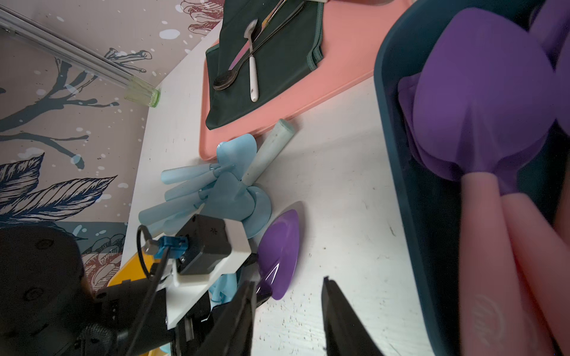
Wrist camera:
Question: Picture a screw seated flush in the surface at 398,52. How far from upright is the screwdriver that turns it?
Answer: 82 deg

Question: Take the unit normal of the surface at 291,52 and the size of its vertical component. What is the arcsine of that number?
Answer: 88 deg

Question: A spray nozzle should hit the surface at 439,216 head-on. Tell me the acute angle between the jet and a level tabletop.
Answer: 63 deg

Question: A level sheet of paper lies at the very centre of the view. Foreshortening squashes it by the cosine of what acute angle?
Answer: 39 deg

